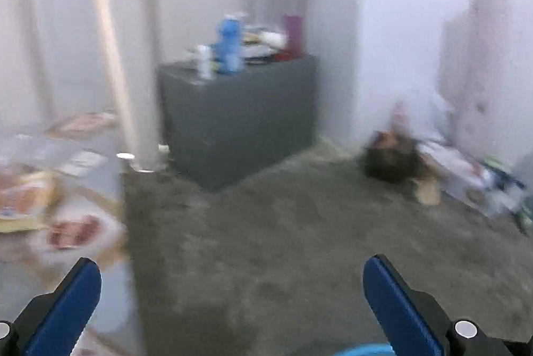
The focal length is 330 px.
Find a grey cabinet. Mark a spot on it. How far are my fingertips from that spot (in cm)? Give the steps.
Where the fingertips would meet: at (234, 262), depth ≈ 12.9 cm
Grey cabinet: at (240, 115), depth ≈ 106.1 cm
Forward = object depth − fingertip depth = 106.1 − 12.9 = 93.2 cm
Right of the fingertips ≈ 2.9 cm
Down from the fingertips ≈ -22.0 cm
Straight-line distance = √(forward² + right² + down²) = √(93.2² + 2.9² + (-22.0)²) = 95.8 cm
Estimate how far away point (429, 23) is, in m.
1.110
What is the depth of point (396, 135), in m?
1.165
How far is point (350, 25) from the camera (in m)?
1.068
